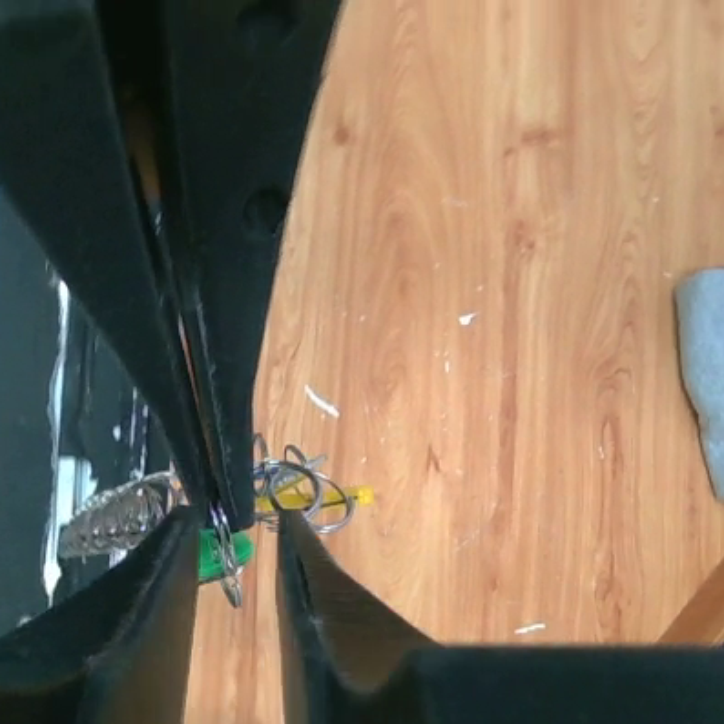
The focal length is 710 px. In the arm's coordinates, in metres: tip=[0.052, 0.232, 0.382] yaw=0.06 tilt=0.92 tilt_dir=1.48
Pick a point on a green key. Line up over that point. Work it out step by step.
Green key: at (221, 546)
Going straight down, the gripper lands at: (228, 522)
Gap right in the picture ≈ 0.000 m
Gap up in the picture ≈ -0.006 m
Picture right, in the arm's axes = (cos(yaw), sin(yaw)) = (cos(0.06), sin(0.06)) = (0.998, 0.060)
Picture up, in the arm's axes = (-sin(yaw), cos(yaw)) = (-0.060, 0.998)
Move = gap right · picture right + gap up · picture up = 0.000 · (0.998, 0.060) + (-0.006) · (-0.060, 0.998) = (0.000, -0.006) m
Target = tip + move = (0.052, 0.232) + (0.000, -0.006) = (0.052, 0.226) m
Distance to move = √(0.000² + (-0.006)²) = 0.006 m
Lined up before the move (within 0.02 m)? 0.006 < 0.02, so yes
